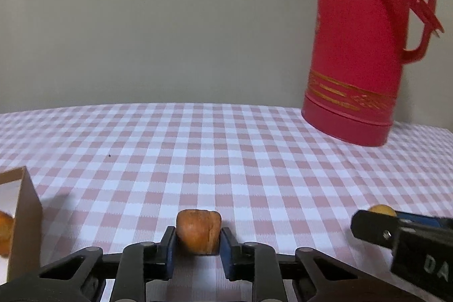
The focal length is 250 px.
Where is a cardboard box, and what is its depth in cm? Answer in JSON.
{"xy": [28, 226], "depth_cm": 13.9}
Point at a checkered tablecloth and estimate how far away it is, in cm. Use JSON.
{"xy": [199, 149], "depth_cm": 27.0}
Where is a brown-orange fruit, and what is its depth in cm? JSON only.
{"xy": [198, 236], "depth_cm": 13.7}
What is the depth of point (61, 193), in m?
0.207
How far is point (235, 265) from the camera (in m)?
0.100
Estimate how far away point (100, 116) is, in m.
0.348
